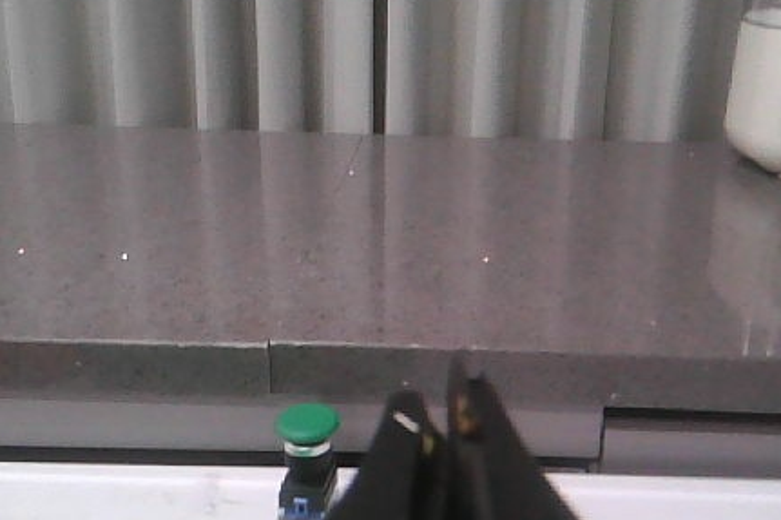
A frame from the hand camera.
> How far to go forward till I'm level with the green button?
Approx. 14.3 inches.
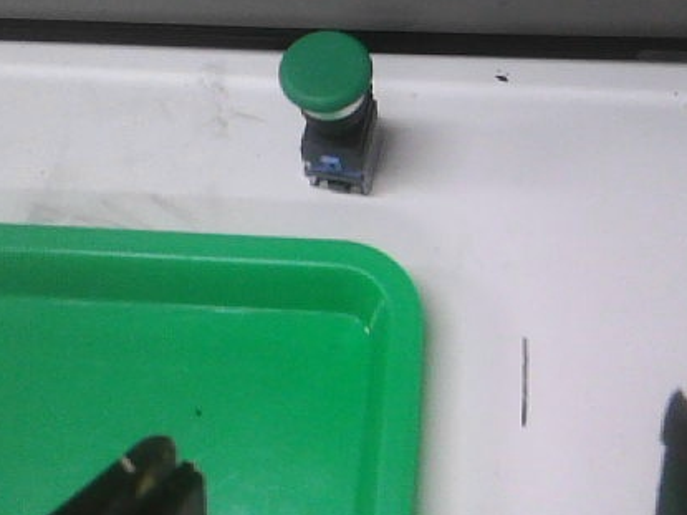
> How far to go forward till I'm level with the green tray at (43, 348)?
Approx. 8.9 inches.
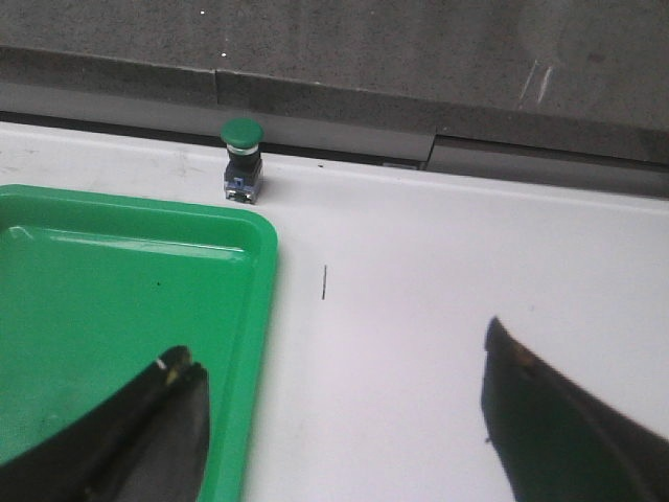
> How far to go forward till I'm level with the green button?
Approx. 14.6 inches.
